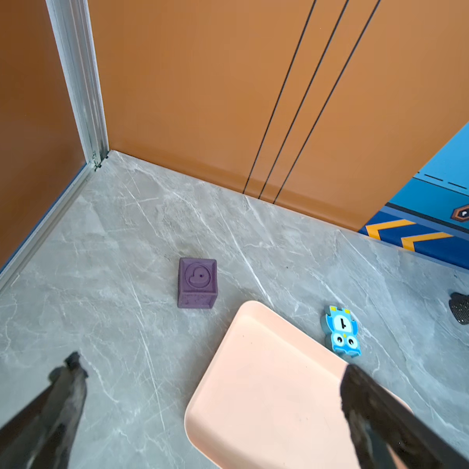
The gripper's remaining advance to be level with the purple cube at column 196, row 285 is 0.24 metres.
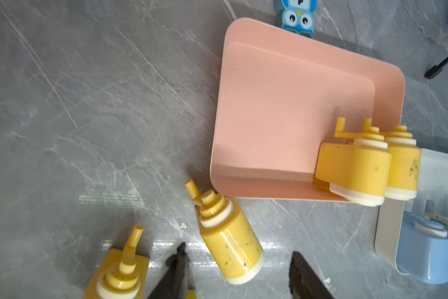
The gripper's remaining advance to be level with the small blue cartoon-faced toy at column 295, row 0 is 0.25 metres.
